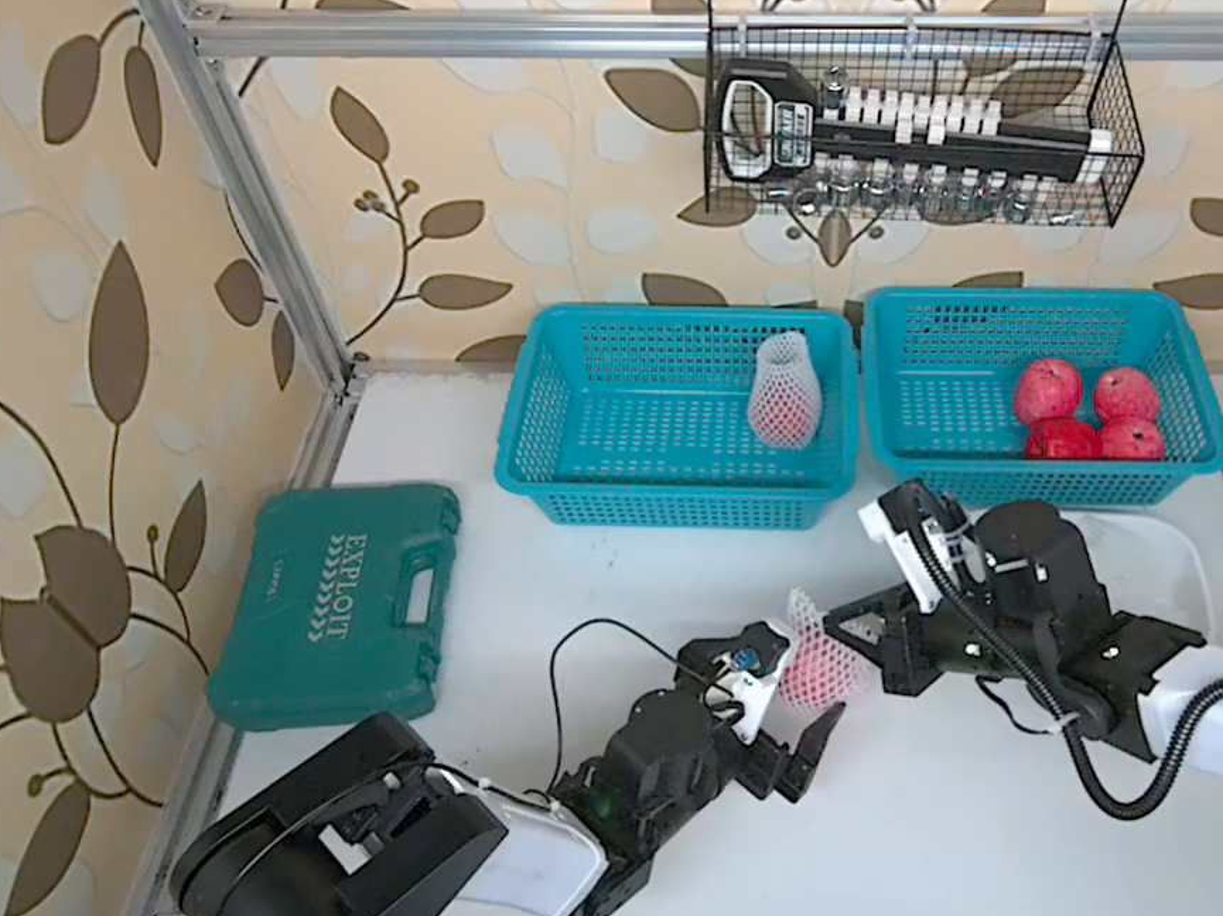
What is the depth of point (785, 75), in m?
0.811
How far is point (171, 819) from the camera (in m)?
0.945
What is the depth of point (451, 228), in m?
1.122
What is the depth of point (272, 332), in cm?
114.9
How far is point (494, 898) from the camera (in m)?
0.577
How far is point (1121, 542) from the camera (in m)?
1.025
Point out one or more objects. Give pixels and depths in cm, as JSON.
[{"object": "green plastic tool case", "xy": [340, 617], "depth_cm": 96.3}, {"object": "row of glass vials", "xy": [840, 188], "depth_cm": 90.2}, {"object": "black white tool set", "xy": [779, 120], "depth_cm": 85.1}, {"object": "back black wire basket", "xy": [868, 102], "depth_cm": 82.6}]
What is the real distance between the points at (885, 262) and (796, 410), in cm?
19.7
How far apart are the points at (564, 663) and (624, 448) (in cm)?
43.7
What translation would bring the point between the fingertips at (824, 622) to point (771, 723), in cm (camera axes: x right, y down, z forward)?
-4.3, 6.9, -4.7
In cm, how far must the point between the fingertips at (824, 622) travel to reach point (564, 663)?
20.7
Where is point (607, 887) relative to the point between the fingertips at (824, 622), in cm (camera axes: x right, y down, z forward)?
-15.1, 15.2, -14.8
